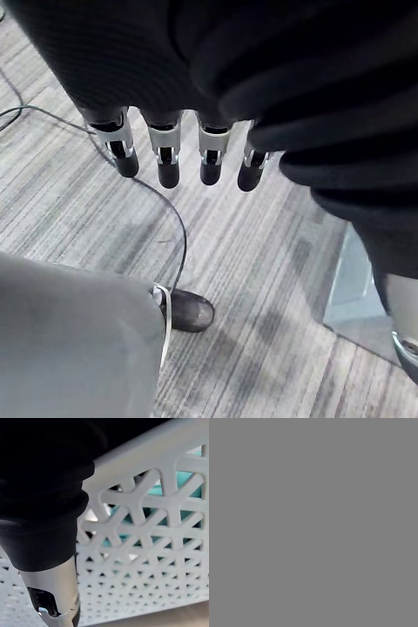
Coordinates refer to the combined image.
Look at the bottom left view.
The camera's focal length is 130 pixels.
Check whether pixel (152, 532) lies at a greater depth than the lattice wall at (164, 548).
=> No
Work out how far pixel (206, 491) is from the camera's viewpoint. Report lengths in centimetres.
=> 8.3 centimetres
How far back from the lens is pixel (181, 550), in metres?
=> 0.137 metres
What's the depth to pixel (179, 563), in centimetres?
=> 14.2 centimetres
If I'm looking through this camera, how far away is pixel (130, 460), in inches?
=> 2.5 inches
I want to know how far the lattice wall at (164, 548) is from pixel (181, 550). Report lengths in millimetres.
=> 23 millimetres
